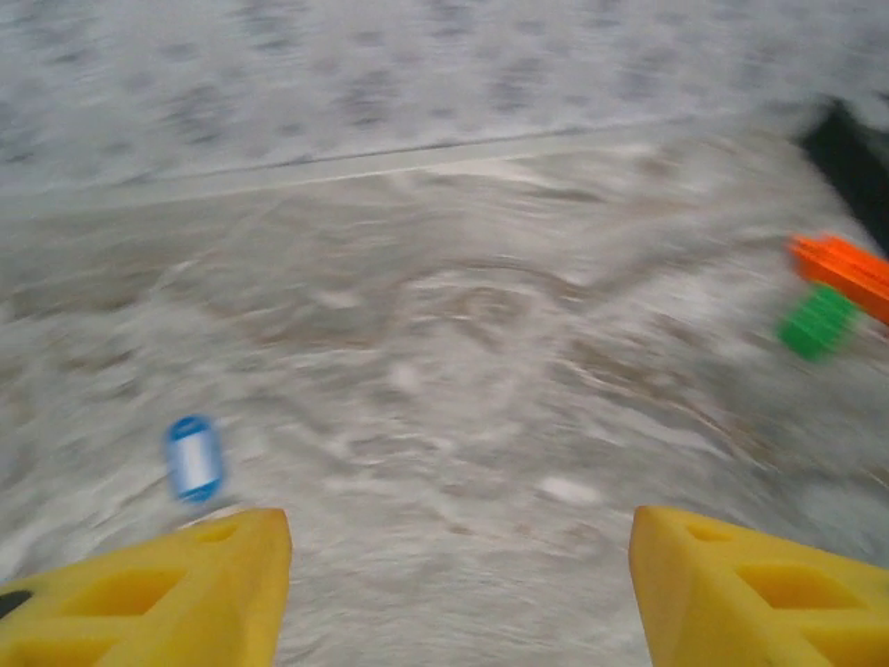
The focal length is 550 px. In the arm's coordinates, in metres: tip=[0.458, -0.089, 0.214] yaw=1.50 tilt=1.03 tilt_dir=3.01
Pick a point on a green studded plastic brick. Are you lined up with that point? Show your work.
Green studded plastic brick: pixel (813, 330)
Going straight down, the gripper lands at: (413, 636)
Gap right in the image ≈ 0.247 m
Gap up in the image ≈ 0.174 m
Image right, in the arm's axes = (cos(yaw), sin(yaw)) = (cos(1.50), sin(1.50)) = (0.071, 0.997)
Image up, in the arm's axes = (-sin(yaw), cos(yaw)) = (-0.997, 0.071)
Move = gap right · image right + gap up · image up = 0.247 · (0.071, 0.997) + 0.174 · (-0.997, 0.071) = (-0.156, 0.259) m
Goal = tip + move = (0.458, -0.089) + (-0.156, 0.259) = (0.302, 0.170) m
Distance to move = √((-0.156)² + 0.259²) = 0.302 m
Lined up (within 0.02 m)? 0.302 ≥ 0.02, so no
